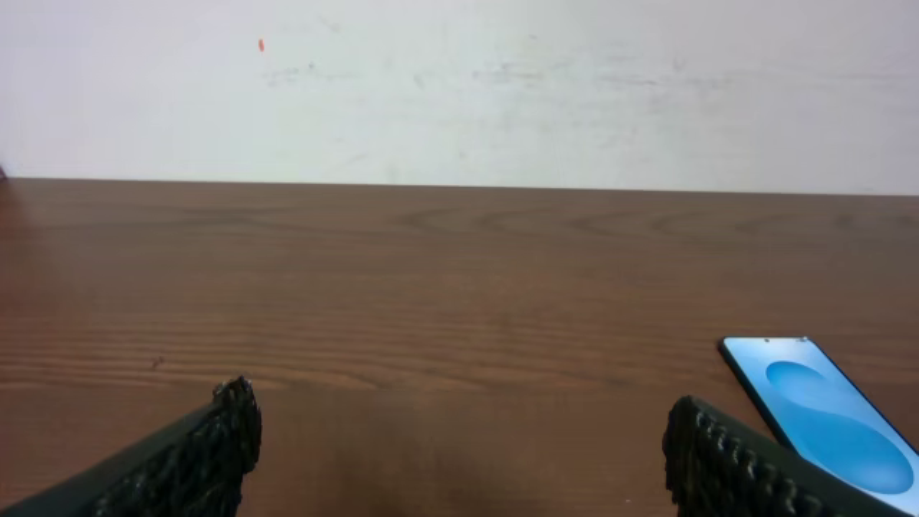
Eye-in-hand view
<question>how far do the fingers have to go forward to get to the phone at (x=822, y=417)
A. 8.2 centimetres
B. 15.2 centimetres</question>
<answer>B. 15.2 centimetres</answer>
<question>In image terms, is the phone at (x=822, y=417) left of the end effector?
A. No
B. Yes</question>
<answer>A. No</answer>
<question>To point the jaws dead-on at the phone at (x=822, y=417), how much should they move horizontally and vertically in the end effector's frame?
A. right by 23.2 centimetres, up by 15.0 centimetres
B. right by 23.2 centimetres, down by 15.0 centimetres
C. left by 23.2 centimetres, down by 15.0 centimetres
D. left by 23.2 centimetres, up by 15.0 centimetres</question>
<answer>B. right by 23.2 centimetres, down by 15.0 centimetres</answer>
